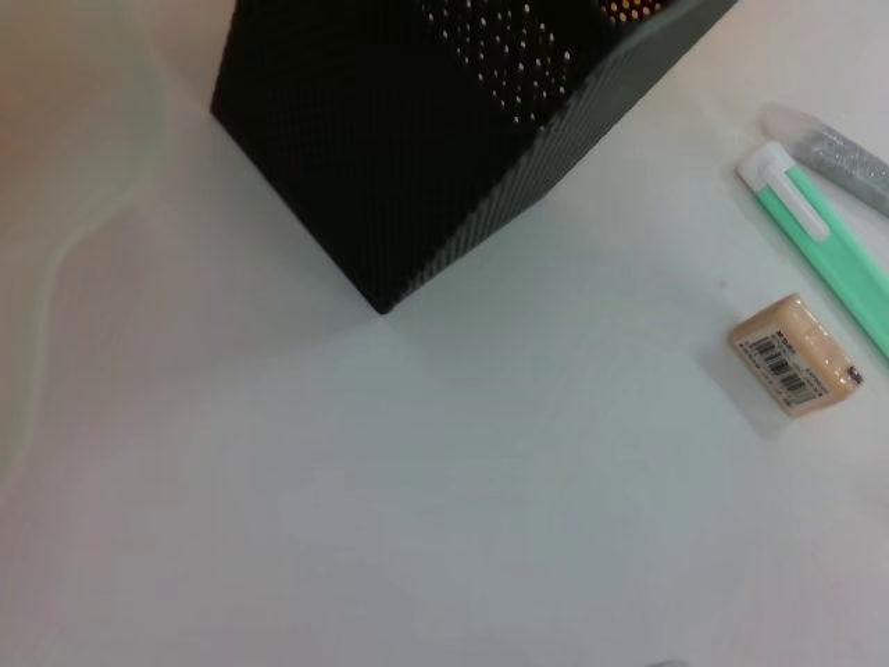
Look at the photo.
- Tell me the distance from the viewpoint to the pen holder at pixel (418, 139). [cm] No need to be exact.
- 17 centimetres, roughly.
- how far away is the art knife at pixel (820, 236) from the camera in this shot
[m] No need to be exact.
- The art knife at pixel (820, 236) sits about 0.28 metres away.
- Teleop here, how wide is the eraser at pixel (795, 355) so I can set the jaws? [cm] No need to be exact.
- I'd say 3 centimetres.
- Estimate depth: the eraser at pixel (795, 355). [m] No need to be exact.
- Roughly 0.24 metres.
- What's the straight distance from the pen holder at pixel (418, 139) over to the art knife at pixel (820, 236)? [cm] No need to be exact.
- roughly 17 centimetres
